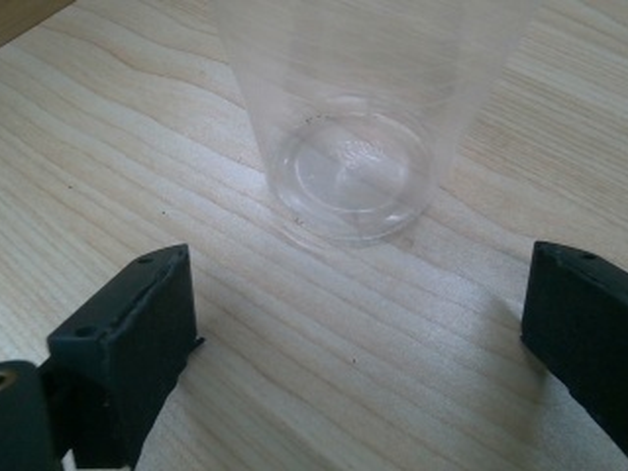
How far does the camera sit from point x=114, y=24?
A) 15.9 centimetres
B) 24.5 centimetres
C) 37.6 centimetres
A)
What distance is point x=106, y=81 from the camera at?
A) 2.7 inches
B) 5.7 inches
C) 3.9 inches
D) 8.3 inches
B)
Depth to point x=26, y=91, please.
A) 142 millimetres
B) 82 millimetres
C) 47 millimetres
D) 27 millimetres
A)
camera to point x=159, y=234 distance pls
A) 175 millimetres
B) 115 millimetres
B)
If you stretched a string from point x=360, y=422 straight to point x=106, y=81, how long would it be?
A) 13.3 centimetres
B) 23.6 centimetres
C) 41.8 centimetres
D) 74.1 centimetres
A)
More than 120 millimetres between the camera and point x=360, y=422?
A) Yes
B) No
B)
